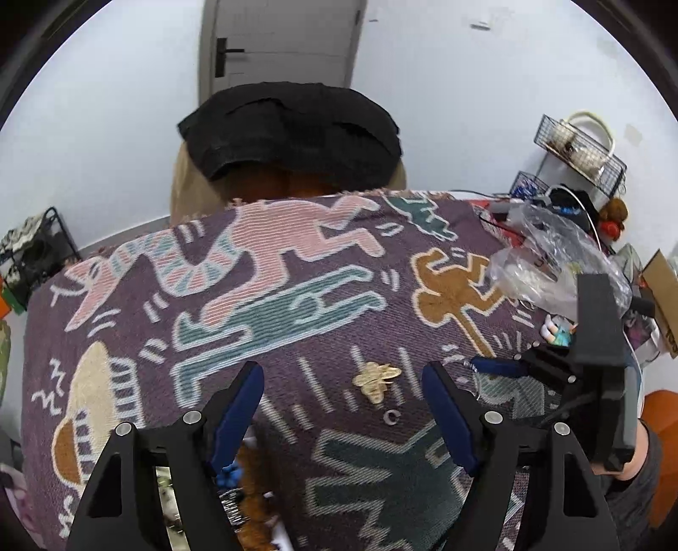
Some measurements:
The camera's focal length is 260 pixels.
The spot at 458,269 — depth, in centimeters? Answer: Roughly 33.5 cm.
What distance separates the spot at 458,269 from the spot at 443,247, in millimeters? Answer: Roughly 47 mm.
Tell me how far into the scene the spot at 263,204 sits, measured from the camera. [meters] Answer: Roughly 0.311 m.
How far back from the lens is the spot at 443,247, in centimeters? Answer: Roughly 36.4 cm.
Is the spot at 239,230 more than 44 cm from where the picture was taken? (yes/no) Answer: No.
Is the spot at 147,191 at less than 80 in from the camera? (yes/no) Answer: Yes.
